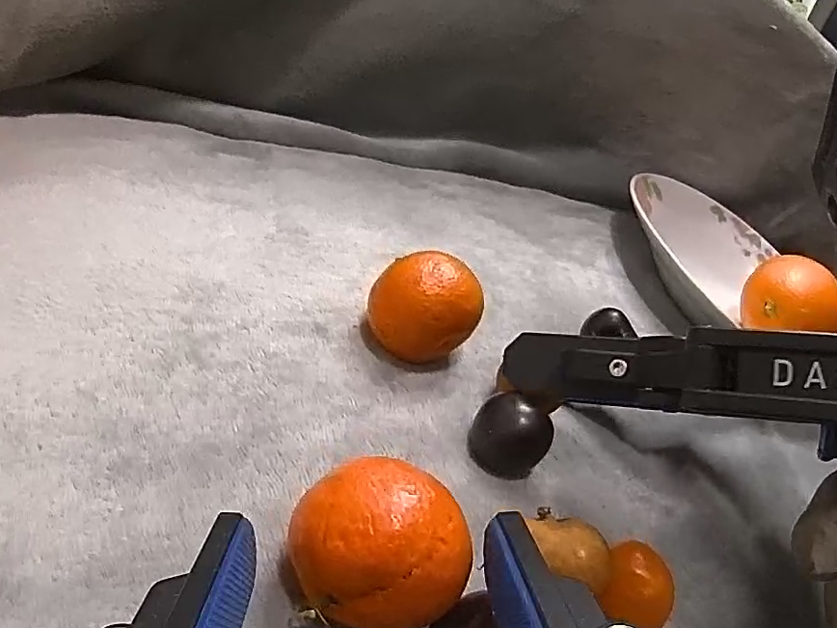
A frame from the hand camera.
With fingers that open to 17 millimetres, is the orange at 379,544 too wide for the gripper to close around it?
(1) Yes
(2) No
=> 1
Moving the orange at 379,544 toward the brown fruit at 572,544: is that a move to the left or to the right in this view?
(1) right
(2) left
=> 1
